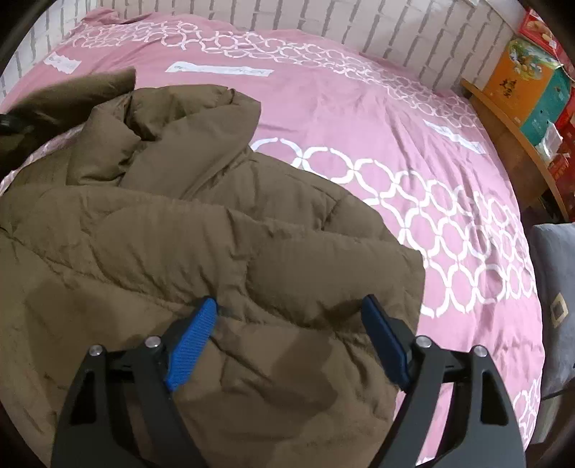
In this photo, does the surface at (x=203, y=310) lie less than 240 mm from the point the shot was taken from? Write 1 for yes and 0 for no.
1
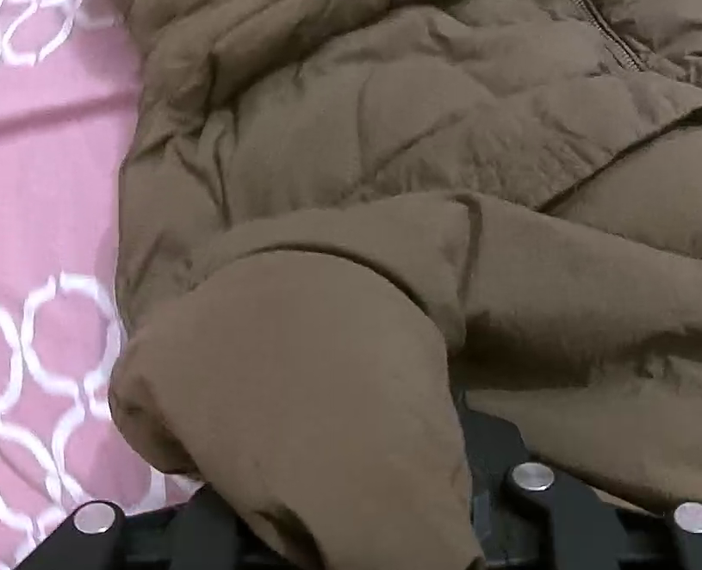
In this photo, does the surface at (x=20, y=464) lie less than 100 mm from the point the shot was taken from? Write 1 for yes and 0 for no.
0
